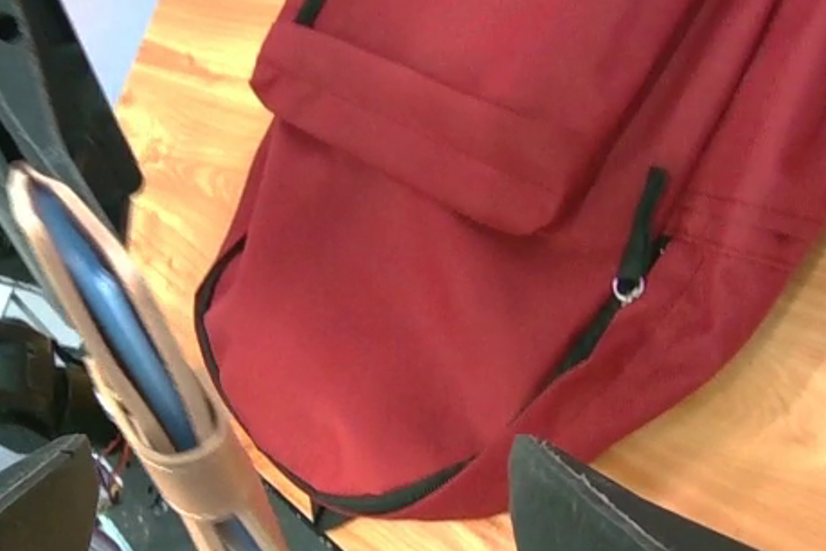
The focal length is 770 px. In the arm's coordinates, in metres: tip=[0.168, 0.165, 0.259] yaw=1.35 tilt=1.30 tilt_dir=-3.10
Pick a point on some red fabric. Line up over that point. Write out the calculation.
Red fabric: at (524, 63)
Spot straight below the gripper: (706, 535)
Gap right in the image ~ -0.011 m
Gap up in the image ~ 0.188 m
Image right, in the arm's axes = (cos(yaw), sin(yaw)) = (cos(1.35), sin(1.35)) = (0.219, 0.976)
Image up, in the arm's axes = (-sin(yaw), cos(yaw)) = (-0.976, 0.219)
Move = gap right * image right + gap up * image up = -0.011 * (0.219, 0.976) + 0.188 * (-0.976, 0.219) = (-0.186, 0.030) m
Goal = tip + move = (0.168, 0.165) + (-0.186, 0.030) = (-0.018, 0.195) m
Length of the move = sqrt((-0.186)**2 + 0.030**2) = 0.188 m
Lined up before moving (within 0.02 m)? 0.188 >= 0.02, so no
